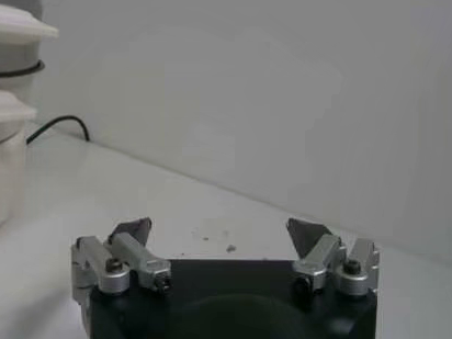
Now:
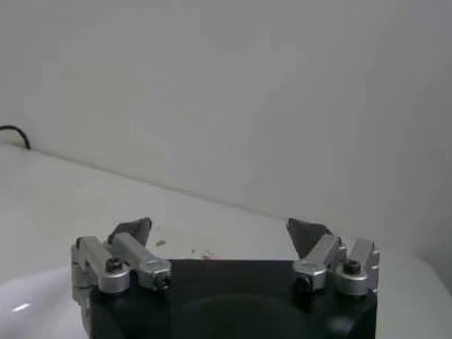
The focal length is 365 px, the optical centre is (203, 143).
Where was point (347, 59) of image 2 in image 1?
[443, 61]
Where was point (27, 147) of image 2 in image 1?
[87, 139]
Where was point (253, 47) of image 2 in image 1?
[336, 45]
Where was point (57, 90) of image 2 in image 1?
[121, 83]
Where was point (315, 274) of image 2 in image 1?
on the gripper
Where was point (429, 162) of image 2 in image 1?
out of view
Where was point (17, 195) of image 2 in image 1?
[81, 187]
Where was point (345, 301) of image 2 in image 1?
on the gripper
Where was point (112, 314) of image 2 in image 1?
on the gripper
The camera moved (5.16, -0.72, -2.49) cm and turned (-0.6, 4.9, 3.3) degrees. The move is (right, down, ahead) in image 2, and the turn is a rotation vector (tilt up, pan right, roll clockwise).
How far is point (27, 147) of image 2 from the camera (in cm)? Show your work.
Same point in image 1: (87, 139)
Lens distortion: small
Corrected for the turn = (87, 139) rotated by (0.6, -4.9, -3.3) degrees = (51, 143)
Parallax in x = 51 - 27 = 24 px
Pixels from centre = 51 - 203 = -152 px
Depth = (focal length · move right - pixels from centre · move ahead) / parallax = (365 · 5.16 - (-152) · (-2.49)) / 24 = (1883.4 - 378.48) / 24 = 1504.92 / 24 = 62.7 cm
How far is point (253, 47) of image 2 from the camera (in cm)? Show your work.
Same point in image 1: (336, 45)
Lens distortion: small
Corrected for the turn = (336, 45) rotated by (0.6, -4.9, -3.3) degrees = (296, 37)
Parallax in x = 296 - 253 = 43 px
Pixels from centre = 296 - 203 = 93 px
Depth = (focal length · move right - pixels from centre · move ahead) / parallax = (365 · 5.16 - 93 · (-2.49)) / 43 = (1883.4 - (-231.57)) / 43 = 2114.97 / 43 = 49.2 cm
